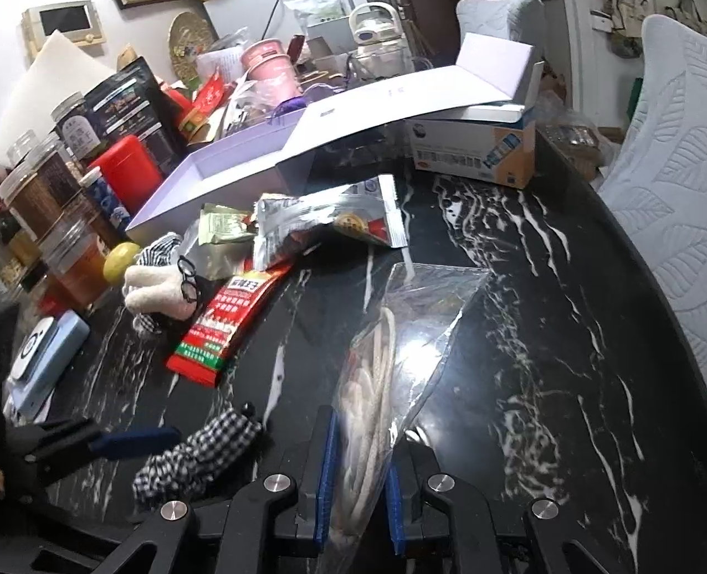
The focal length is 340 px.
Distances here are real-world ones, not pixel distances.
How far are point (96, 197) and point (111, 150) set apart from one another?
0.075 meters

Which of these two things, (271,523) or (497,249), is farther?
(497,249)

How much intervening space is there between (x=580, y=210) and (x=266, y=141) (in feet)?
1.461

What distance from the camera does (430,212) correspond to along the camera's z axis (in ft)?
0.933

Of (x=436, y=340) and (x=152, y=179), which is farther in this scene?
(x=152, y=179)

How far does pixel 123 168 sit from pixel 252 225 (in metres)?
0.285

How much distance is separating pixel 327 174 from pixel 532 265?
0.266 meters

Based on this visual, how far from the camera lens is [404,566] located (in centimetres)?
11.3

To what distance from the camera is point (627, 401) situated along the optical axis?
0.423 feet

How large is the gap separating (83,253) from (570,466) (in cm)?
50.5

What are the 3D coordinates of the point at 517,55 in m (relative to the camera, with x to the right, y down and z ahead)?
(0.141, -0.212, 0.226)

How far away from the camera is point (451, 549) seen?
0.051 m

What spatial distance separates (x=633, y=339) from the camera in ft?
0.495

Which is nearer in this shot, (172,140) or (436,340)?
(436,340)

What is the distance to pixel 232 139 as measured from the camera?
0.494m

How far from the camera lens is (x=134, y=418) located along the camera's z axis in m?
0.219

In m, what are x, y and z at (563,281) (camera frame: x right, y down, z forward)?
(0.138, -0.007, 0.196)

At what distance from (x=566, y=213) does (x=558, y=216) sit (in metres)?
0.010

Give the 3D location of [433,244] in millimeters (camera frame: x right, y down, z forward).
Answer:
(60, -33, 254)

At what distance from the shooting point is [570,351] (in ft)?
0.529

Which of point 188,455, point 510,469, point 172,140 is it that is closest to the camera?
point 510,469

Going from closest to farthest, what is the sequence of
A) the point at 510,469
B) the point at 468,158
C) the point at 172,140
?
the point at 510,469, the point at 468,158, the point at 172,140

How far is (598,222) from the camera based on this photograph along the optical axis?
22.4cm
